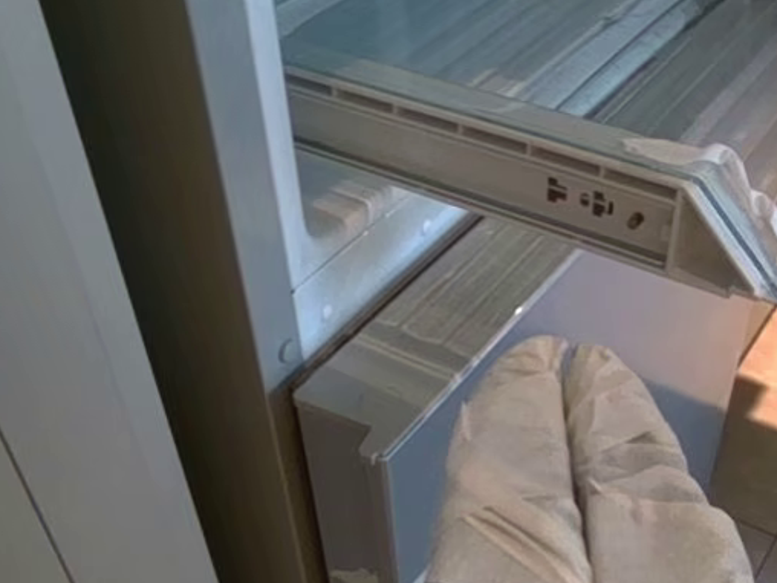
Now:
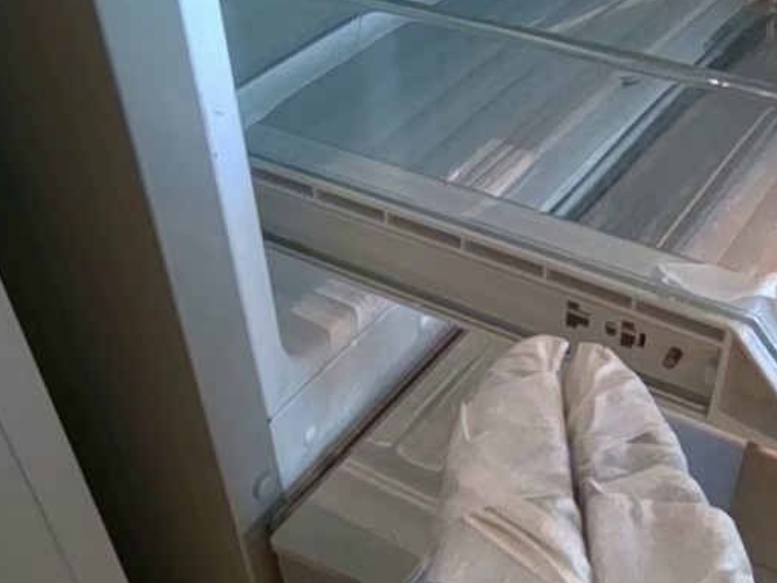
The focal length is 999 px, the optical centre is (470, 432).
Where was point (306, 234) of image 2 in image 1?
[328, 135]
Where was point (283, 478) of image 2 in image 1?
[304, 346]
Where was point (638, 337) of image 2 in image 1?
[607, 206]
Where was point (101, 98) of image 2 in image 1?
out of view
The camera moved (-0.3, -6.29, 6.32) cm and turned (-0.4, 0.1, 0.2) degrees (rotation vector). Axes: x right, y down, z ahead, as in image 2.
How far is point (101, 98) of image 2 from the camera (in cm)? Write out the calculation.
Same point in image 1: out of view, so can't triangulate
Depth ≈ 24.0 cm
